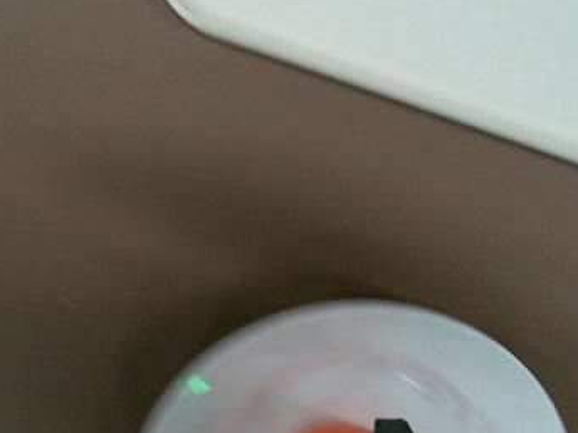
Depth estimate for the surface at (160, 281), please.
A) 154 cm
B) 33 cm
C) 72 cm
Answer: B)
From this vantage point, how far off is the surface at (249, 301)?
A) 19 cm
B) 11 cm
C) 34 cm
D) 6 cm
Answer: C)
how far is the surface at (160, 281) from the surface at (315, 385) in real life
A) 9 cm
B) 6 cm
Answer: A)
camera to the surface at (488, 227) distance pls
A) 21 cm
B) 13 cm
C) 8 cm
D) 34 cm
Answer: D)
